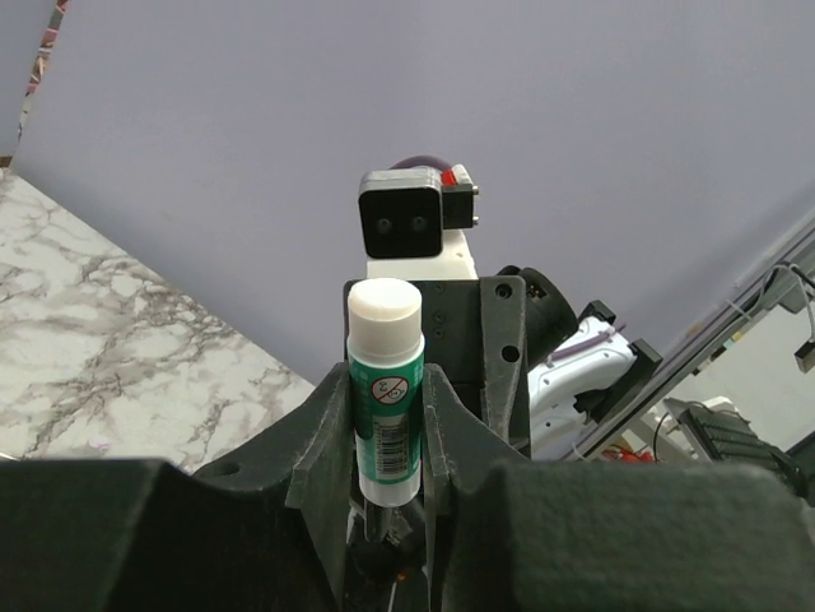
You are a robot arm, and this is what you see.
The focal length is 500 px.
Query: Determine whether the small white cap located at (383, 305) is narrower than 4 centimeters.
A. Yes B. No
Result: A. Yes
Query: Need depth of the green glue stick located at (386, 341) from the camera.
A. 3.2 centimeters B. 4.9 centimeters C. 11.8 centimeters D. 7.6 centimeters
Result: C. 11.8 centimeters
